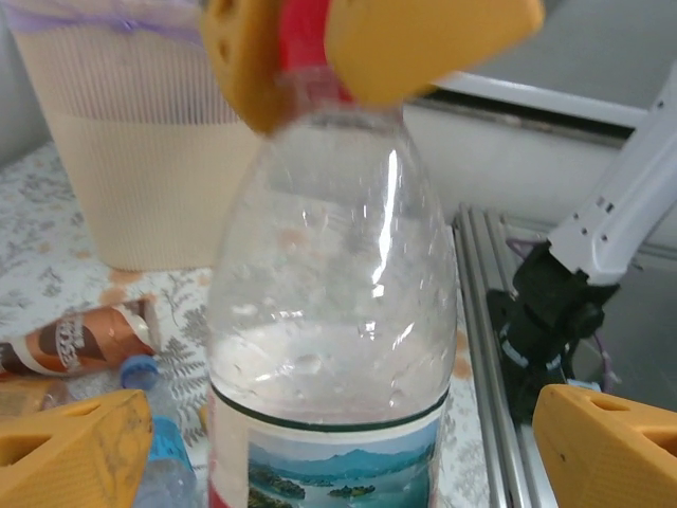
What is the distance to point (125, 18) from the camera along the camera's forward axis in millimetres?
315

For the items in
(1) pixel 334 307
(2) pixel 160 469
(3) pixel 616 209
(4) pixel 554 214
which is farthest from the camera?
(4) pixel 554 214

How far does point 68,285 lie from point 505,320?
52.8 centimetres

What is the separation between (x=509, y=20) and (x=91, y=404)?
4.50 inches

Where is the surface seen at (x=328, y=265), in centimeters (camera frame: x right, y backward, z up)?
(-0.1, -7.9, -0.2)

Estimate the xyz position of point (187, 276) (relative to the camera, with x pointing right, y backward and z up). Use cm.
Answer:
(-18.1, -51.5, -2.8)

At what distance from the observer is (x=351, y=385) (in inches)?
3.16

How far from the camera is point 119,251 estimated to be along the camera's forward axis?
0.473 m

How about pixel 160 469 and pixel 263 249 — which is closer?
pixel 263 249

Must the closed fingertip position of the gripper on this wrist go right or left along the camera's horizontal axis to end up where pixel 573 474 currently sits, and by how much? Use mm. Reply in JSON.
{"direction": "right", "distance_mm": 45}

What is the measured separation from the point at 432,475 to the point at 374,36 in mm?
94

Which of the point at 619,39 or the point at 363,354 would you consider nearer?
the point at 363,354

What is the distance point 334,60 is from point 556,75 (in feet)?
2.343

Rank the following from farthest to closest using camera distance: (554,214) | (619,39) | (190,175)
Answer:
1. (554,214)
2. (619,39)
3. (190,175)

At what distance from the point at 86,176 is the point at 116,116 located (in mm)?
77

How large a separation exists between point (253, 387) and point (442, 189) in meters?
0.766

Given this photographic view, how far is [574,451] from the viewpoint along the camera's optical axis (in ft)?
0.260

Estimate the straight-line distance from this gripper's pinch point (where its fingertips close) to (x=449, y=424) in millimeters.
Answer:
370

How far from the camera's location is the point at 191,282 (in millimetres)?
510

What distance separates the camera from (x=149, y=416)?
0.312 ft

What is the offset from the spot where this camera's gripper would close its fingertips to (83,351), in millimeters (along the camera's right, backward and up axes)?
(-222, -269, -51)

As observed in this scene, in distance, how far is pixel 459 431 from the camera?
0.414 meters

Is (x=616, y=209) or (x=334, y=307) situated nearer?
(x=334, y=307)

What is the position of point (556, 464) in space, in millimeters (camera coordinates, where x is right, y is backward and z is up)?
(46, -85, -43)

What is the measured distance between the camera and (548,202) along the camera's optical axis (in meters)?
0.782

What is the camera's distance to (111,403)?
0.083 m

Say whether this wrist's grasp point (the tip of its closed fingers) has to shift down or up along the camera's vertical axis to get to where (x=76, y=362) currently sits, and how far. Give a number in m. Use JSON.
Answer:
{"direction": "down", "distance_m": 0.061}
